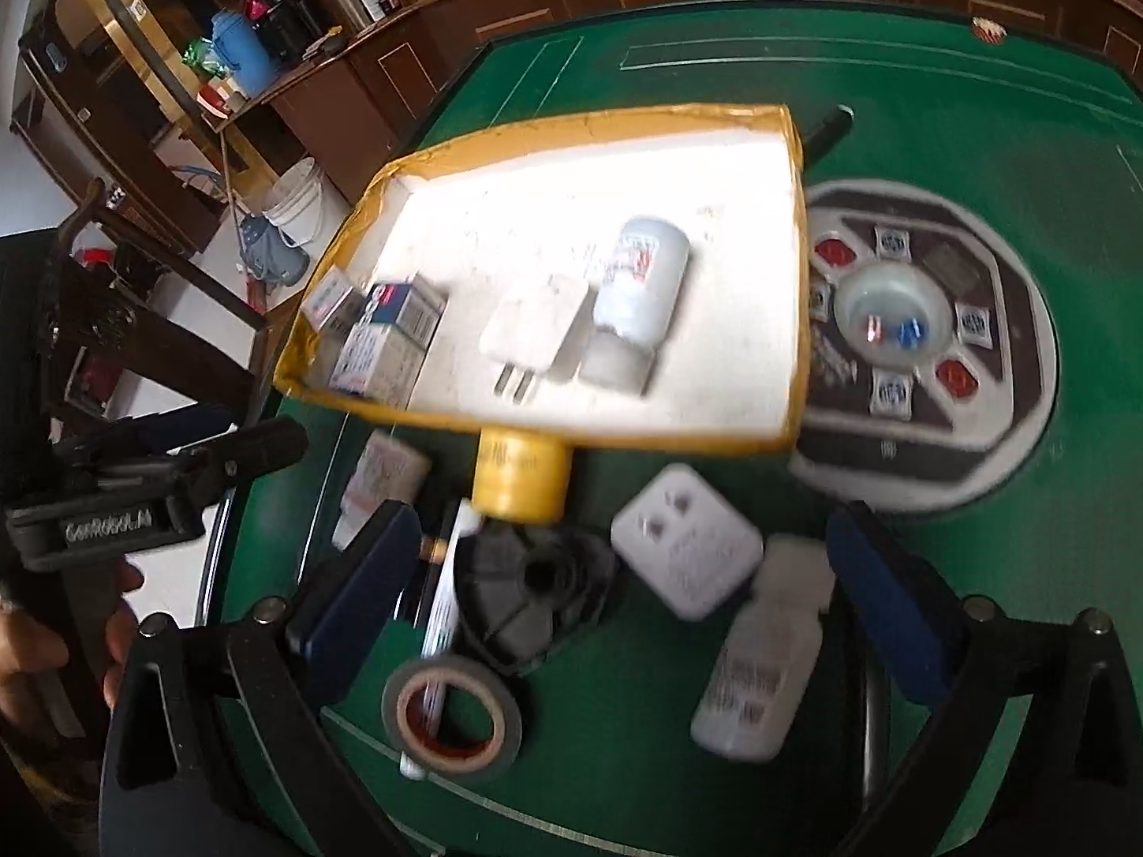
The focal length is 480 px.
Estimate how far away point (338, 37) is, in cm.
95.0
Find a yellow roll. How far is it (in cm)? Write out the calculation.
Pixel: (521, 473)
Edge pixels: (475, 470), (568, 483)
Size in pixels = √((568 - 475)² + (483 - 470)²) = 94 px
True size ≈ 3.7 cm
Distance from the camera = focal length · true size / size in pixels = 480 · 3.7 / 94 = 18.9 cm
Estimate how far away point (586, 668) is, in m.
0.169
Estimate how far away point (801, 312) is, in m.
0.164
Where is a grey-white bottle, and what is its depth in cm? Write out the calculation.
Pixel: (634, 296)
Edge pixels: (597, 293), (672, 315)
Size in pixels = √((672 - 597)² + (315 - 293)²) = 78 px
True size ≈ 3.4 cm
Distance from the camera = focal length · true size / size in pixels = 480 · 3.4 / 78 = 20.9 cm
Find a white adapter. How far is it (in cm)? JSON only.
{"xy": [687, 549], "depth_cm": 16.2}
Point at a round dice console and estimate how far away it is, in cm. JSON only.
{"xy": [902, 336], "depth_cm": 20.4}
